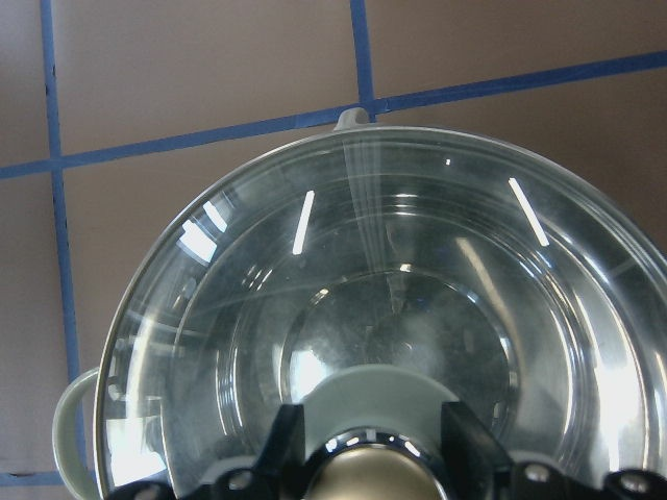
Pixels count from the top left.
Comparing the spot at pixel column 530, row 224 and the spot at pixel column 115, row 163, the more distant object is the spot at pixel column 115, row 163.
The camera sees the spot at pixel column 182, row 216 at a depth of 20 cm.
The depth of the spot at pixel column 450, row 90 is 32 cm.
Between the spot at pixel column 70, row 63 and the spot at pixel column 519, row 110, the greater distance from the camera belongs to the spot at pixel column 70, row 63.
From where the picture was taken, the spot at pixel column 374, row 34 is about 33 cm away.
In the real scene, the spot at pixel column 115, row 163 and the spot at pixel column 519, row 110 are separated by 29 cm, point to point.
